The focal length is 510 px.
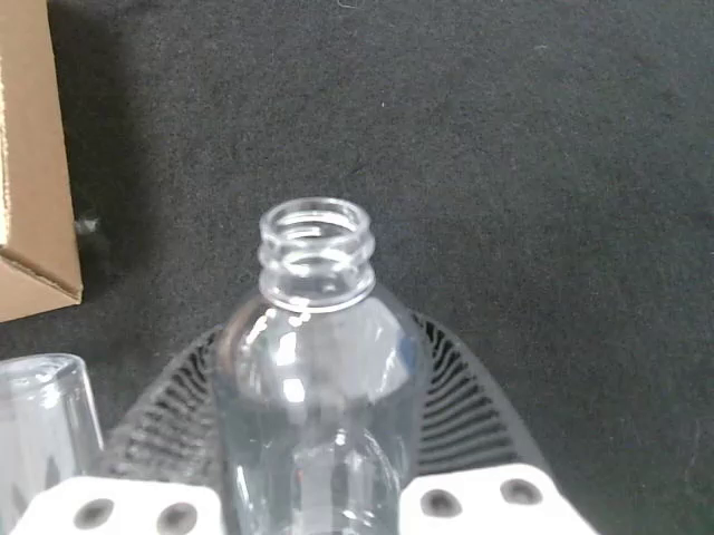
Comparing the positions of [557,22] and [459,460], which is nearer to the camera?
[459,460]

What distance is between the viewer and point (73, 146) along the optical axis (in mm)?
221

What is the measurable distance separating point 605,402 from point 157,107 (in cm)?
22.5

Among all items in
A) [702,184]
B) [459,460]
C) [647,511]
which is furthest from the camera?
[702,184]

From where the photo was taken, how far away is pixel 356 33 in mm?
249

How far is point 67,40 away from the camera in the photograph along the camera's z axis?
240 mm

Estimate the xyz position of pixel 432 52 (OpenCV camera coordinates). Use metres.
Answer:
(0.040, -0.102, 0.246)

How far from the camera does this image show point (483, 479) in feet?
0.27

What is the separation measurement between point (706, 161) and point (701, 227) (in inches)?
1.36

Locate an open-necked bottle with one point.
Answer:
(314, 369)

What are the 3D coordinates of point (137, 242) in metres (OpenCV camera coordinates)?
(-0.087, -0.008, 0.208)

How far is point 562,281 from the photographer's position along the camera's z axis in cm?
21.0

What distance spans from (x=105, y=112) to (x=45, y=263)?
90 millimetres

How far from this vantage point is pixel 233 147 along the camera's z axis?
8.86 inches

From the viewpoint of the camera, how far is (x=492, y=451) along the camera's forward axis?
0.09m

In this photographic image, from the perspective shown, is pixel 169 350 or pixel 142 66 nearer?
pixel 169 350

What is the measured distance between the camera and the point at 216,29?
0.25 metres

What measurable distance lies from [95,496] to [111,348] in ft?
0.41
